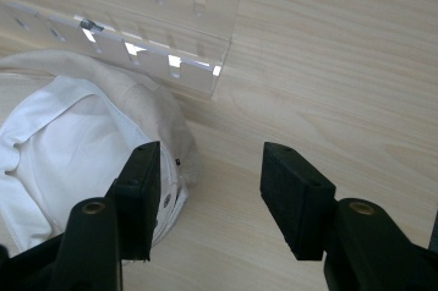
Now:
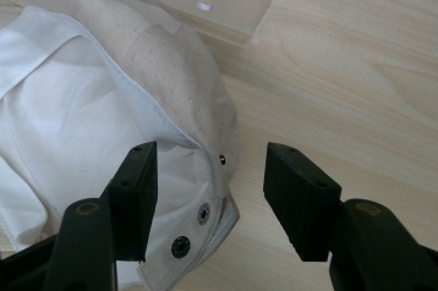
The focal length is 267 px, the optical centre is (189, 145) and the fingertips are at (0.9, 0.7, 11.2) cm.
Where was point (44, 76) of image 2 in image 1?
[62, 123]
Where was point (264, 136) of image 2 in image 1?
[225, 166]
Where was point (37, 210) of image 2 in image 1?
[43, 227]
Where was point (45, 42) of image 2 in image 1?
[66, 99]
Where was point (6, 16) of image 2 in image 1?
[43, 82]
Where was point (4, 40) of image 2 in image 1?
[38, 98]
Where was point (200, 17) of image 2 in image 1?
[174, 83]
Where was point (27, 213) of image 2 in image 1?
[35, 228]
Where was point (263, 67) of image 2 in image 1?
[221, 116]
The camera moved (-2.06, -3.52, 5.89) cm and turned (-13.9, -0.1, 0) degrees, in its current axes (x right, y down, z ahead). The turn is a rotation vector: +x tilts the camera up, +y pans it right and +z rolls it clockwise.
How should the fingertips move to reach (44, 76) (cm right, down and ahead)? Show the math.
Same point in image 1: (62, 123)
Lens distortion: small
Without the rotation = (62, 123) rotated by (13.9, 0.1, 0) degrees = (56, 55)
Disparity in y = 55 - 76 = -21 px
Pixels from centre = 55 - 145 = -90 px
Depth = (focal length * move down - pixels from centre * move ahead) / disparity = (267 * (-3.52) - (-90) * 5.89) / (-21) = (-939.84 - (-530.1)) / (-21) = -409.74 / (-21) = 19.5 cm
Right of the camera = (x - centre x) * depth / focal length = (44 - 189) * 19.5 / 267 = -10.6 cm
Down from the camera = (y - centre y) * depth / focal length = (76 - 145) * 19.5 / 267 = -5.0 cm
Offset = (right, down, depth) - fingertips = (-10.6, -5.0, 19.5) - (0.9, 0.7, 11.2) = (-11.5, -5.7, 8.3) cm
Would the fingertips close on that exact spot? no
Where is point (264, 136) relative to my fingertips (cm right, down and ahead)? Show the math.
Same point in image 1: (225, 166)
Lens distortion: small
Without the rotation = (225, 166) rotated by (13.9, 0.1, 0) degrees = (226, 101)
Disparity in x = 226 - 264 = -38 px
Pixels from centre = 226 - 189 = 37 px
Depth = (focal length * move right - pixels from centre * move ahead) / disparity = (267 * (-2.06) - 37 * 5.89) / (-38) = (-550.02 - 217.93) / (-38) = -767.95 / (-38) = 20.2 cm
Right of the camera = (x - centre x) * depth / focal length = (264 - 189) * 20.2 / 267 = 5.7 cm
Down from the camera = (y - centre y) * depth / focal length = (136 - 145) * 20.2 / 267 = -0.7 cm
Offset = (right, down, depth) - fingertips = (5.7, -0.7, 20.2) - (0.9, 0.7, 11.2) = (4.8, -1.4, 9.0) cm
Would the fingertips close on that exact spot? no
